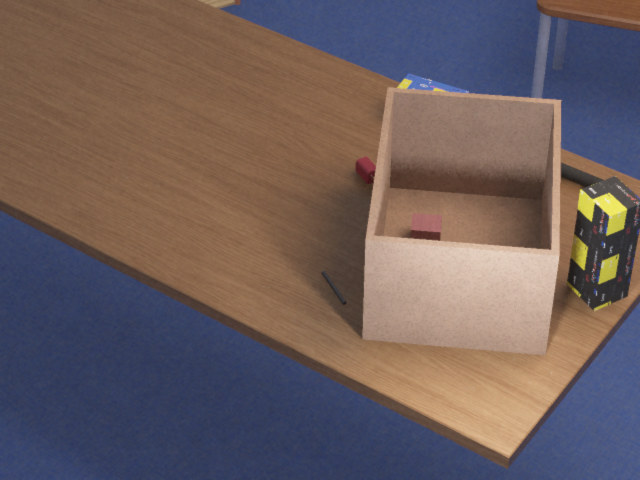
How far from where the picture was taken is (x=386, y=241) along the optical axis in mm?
2538

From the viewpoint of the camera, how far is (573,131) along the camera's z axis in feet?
14.475

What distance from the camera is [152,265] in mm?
2819

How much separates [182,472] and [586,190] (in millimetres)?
1279

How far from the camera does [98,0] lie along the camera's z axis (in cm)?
342.6

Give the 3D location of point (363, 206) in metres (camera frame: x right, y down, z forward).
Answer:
(0.078, -0.060, 2.937)

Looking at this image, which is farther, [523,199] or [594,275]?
[523,199]

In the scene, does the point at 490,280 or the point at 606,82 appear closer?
the point at 490,280

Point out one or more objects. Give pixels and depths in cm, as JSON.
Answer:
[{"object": "plug", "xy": [366, 169], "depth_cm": 296.7}, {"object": "box", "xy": [604, 243], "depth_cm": 263.8}]

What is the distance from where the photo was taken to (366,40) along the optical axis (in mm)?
4725

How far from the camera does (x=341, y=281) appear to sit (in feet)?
9.156

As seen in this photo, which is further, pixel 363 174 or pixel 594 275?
pixel 363 174

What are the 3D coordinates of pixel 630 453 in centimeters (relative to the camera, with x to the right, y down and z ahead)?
(67.8, 46.6, 356.6)

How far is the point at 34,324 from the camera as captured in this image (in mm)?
3854

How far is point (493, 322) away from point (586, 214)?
0.235m

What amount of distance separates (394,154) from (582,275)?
16.40 inches

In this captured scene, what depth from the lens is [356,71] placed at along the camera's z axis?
324.3cm

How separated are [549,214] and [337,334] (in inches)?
15.73
